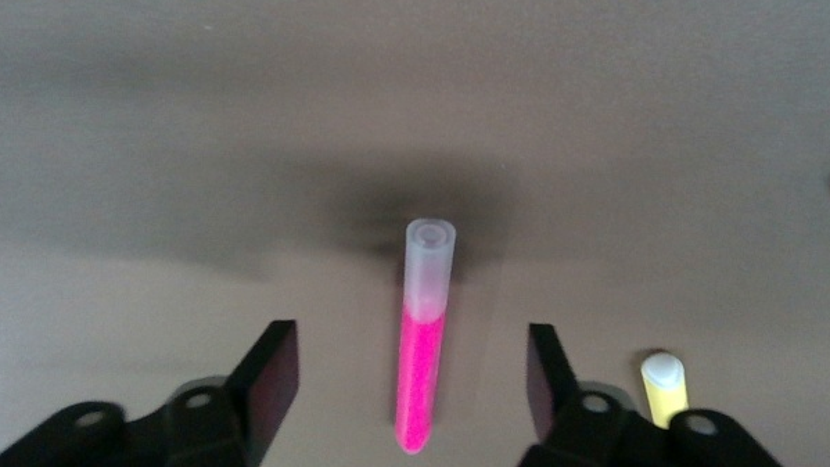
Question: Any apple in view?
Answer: No

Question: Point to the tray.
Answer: I can't spot any tray.

